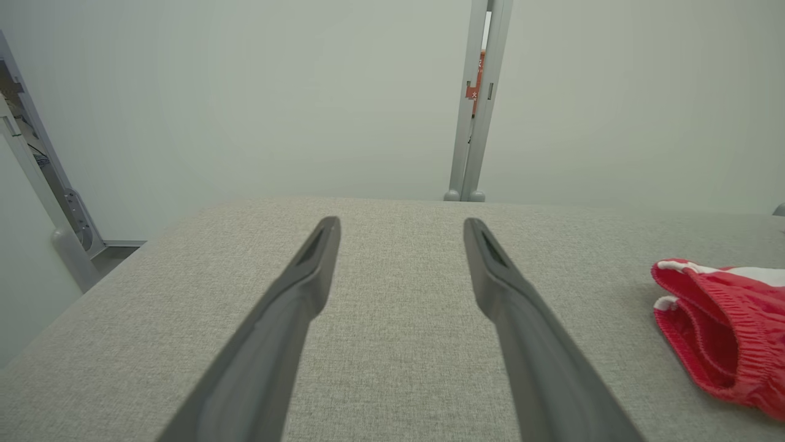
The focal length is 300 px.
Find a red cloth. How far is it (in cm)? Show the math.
Pixel: (720, 317)
Edges: (718, 269), (718, 398)
Apparent size = 398 - 269 = 129 px
Physical size ≈ 8.8 cm
Distance = focal length × physical size / apparent size = 300 × 8.8 / 129 = 20.5 cm
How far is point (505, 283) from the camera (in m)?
0.08
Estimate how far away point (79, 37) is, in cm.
57.9
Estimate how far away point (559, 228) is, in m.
0.38
